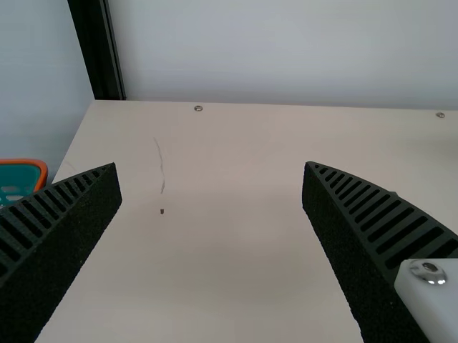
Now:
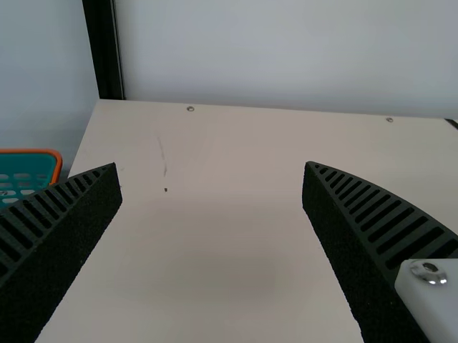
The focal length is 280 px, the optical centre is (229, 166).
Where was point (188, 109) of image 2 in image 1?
[195, 109]
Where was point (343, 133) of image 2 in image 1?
[381, 135]
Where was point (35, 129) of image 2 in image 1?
[31, 135]
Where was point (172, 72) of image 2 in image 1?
[177, 67]
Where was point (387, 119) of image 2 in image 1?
[437, 114]
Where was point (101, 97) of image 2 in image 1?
[96, 98]
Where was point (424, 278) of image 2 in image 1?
on the gripper
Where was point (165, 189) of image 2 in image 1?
[160, 210]
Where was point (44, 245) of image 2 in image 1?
on the gripper
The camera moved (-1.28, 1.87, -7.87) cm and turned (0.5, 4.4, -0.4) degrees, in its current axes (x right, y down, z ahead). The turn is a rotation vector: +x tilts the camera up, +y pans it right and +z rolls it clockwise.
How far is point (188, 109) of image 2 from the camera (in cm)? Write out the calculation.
In image 1: (195, 109)
Lens distortion: small
Corrected for the turn = (195, 109) rotated by (-0.5, -4.4, 0.4) degrees = (173, 111)
Parallax in x = 173 - 188 = -15 px
Pixels from centre = 173 - 229 = -56 px
Depth = (focal length * move right - pixels from centre * move ahead) / parallax = (280 * (-1.28) - (-56) * (-7.87)) / (-15) = (-358.4 - 440.72) / (-15) = -799.12 / (-15) = 53.3 cm
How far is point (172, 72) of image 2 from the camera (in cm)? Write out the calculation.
In image 1: (177, 67)
Lens distortion: small
Corrected for the turn = (177, 67) rotated by (-0.5, -4.4, 0.4) degrees = (155, 68)
Parallax in x = 155 - 172 = -17 px
Pixels from centre = 155 - 229 = -74 px
Depth = (focal length * move right - pixels from centre * move ahead) / parallax = (280 * (-1.28) - (-74) * (-7.87)) / (-17) = (-358.4 - 582.38) / (-17) = -940.78 / (-17) = 55.3 cm
